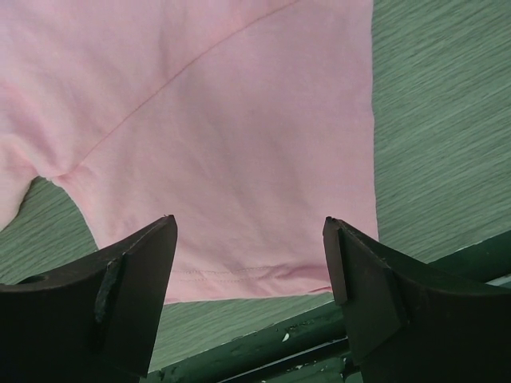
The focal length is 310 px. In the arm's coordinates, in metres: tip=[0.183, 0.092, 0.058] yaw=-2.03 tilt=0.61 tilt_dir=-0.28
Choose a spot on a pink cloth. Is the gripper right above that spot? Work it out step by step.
Pink cloth: at (219, 115)
Where the gripper would land: (261, 199)
Offset right in the image ≈ -0.025 m
Offset up in the image ≈ 0.051 m
Image right, in the arm's axes = (cos(yaw), sin(yaw)) = (cos(-2.03), sin(-2.03)) = (-0.443, -0.896)
Image up, in the arm's axes = (-sin(yaw), cos(yaw)) = (0.896, -0.443)
Move = offset right × image right + offset up × image up = -0.025 × (-0.443, -0.896) + 0.051 × (0.896, -0.443) = (0.057, 0.000) m
Goal = tip + move = (0.183, 0.092) + (0.057, 0.000) = (0.240, 0.092) m
Distance to move = √(0.057² + 0.000²) = 0.057 m
Lined up (within 0.02 m)? 0.057 ≥ 0.02, so no
